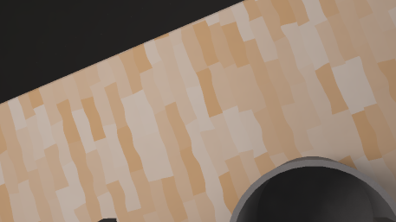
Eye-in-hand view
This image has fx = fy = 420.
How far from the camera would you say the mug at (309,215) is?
Along the camera's viewing axis, the mug at (309,215) is 28.9 centimeters out.
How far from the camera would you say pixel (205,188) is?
Along the camera's viewing axis, pixel (205,188) is 31.3 centimeters out.
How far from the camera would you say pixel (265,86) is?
Along the camera's viewing axis, pixel (265,86) is 30.8 centimeters out.
